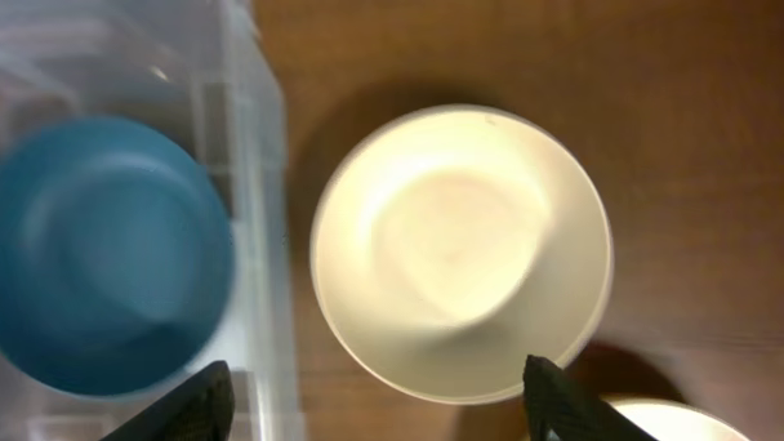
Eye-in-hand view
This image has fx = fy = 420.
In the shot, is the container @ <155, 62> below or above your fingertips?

Above.

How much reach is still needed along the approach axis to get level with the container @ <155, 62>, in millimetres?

249

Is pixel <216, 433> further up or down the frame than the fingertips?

Down.

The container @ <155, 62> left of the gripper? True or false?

True.

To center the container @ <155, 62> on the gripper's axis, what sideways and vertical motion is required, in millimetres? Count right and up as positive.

-154, 57

